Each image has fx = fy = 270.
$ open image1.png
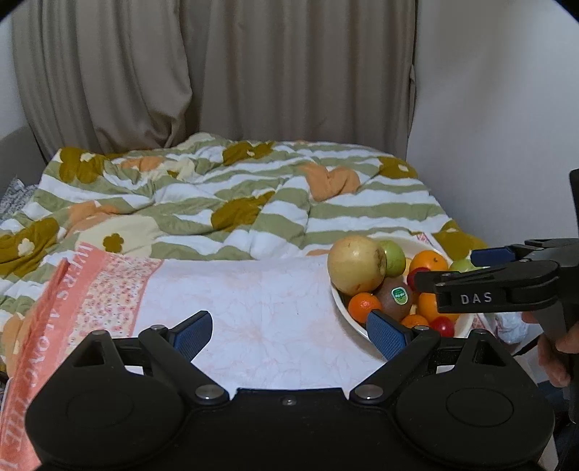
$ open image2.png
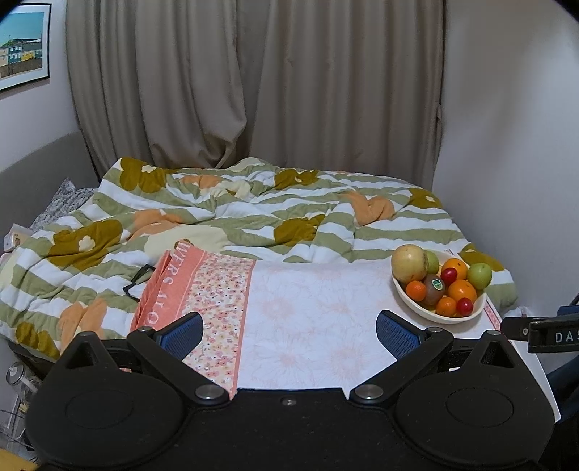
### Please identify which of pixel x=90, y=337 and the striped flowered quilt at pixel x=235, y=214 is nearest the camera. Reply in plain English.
It looks like pixel x=90, y=337 is nearer.

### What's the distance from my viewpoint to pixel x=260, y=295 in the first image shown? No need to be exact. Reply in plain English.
34 cm from the camera.

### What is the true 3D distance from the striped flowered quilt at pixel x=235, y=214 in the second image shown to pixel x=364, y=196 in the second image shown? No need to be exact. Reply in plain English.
Straight line: 58 cm.

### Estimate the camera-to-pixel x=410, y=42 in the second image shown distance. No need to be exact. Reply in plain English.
It's 102 cm away.

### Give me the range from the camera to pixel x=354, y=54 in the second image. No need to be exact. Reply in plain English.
110 cm from the camera.

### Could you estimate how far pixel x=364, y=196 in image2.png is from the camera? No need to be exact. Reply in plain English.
The camera is 118 cm from pixel x=364, y=196 in image2.png.

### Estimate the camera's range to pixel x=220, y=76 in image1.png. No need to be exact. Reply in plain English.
That's 106 cm.

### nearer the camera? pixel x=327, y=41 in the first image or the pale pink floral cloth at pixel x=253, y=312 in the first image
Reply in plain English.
Looks like the pale pink floral cloth at pixel x=253, y=312 in the first image.

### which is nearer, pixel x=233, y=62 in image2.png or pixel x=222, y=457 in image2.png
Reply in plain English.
Going with pixel x=222, y=457 in image2.png.

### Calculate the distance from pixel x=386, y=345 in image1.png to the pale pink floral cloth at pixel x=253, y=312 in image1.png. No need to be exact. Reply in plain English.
~23 cm

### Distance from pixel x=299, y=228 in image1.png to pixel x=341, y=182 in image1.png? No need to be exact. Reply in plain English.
Somewhere around 30 cm.

